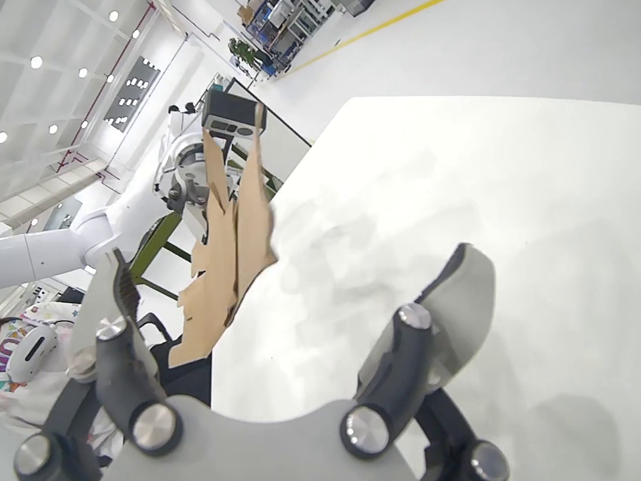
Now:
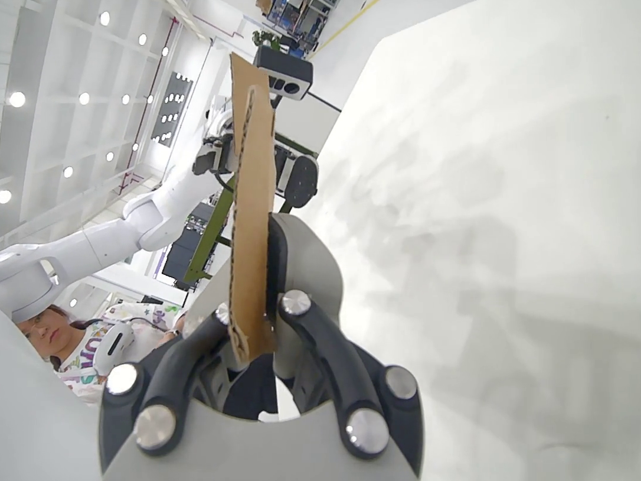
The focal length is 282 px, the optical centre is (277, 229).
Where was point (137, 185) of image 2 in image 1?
[79, 166]
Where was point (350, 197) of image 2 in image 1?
[305, 244]
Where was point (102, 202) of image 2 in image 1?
[35, 177]
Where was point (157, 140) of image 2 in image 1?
[111, 122]
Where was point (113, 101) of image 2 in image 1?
[68, 71]
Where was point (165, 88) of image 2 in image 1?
[129, 70]
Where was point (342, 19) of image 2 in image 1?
[316, 49]
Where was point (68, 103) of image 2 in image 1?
[16, 63]
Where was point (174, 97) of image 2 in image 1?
[137, 82]
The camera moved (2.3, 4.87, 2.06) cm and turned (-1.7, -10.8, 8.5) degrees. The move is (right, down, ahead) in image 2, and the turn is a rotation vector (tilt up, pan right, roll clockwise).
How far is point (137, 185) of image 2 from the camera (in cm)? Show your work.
In image 1: (79, 166)
Lens distortion: small
With the camera's turn undone = (79, 166) rotated by (1.7, 10.8, -8.5) degrees = (142, 188)
Disparity in x = 142 - 137 = 5 px, too small to triangulate
Depth by eye: about 632.1 cm
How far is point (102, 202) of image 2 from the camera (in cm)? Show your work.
In image 1: (35, 177)
Lens distortion: too large to triangulate
Depth by eye: about 613.7 cm
